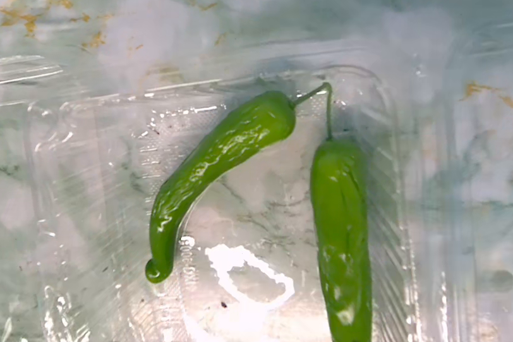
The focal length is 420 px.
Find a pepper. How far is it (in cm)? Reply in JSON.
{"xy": [335, 180], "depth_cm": 16.0}
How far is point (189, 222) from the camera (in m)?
0.196
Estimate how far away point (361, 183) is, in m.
0.163
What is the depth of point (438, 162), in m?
0.171
